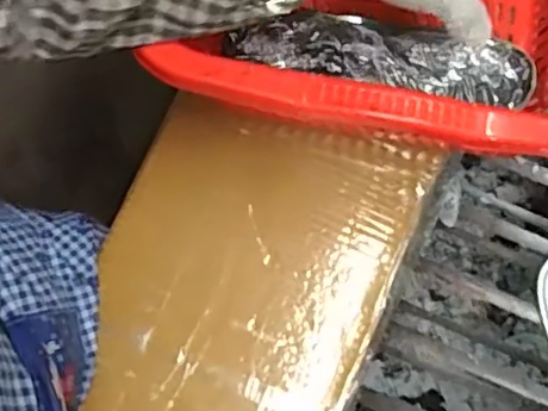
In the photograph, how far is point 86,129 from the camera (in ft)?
4.816

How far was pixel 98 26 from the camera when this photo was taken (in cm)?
38.2

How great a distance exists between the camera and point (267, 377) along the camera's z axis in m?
0.576

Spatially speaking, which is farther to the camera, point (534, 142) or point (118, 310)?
point (118, 310)

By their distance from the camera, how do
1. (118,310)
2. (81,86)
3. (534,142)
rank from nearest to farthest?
(534,142)
(118,310)
(81,86)

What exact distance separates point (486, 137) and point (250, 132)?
0.241 metres

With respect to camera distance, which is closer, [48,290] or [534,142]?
[534,142]

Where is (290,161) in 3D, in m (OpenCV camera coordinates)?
(0.016, -0.039, 0.620)

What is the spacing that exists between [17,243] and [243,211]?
185mm

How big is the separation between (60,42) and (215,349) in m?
0.291

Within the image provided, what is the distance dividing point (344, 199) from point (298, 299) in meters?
0.095

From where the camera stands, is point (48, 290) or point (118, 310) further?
point (118, 310)

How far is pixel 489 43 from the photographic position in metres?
0.612

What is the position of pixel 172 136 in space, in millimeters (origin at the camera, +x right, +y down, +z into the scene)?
(-88, -61, 628)

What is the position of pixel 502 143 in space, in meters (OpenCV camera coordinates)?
(0.148, -0.040, 0.444)

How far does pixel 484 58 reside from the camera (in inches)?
24.03

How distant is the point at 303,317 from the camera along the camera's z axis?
58.8cm

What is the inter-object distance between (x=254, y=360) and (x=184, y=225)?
5.17 inches

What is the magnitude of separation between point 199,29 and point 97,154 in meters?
1.072

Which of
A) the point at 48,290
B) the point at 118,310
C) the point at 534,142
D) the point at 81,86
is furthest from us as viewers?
the point at 81,86

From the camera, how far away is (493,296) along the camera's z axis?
645 millimetres

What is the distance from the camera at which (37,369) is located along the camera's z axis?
0.443 m

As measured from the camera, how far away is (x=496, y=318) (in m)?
1.218
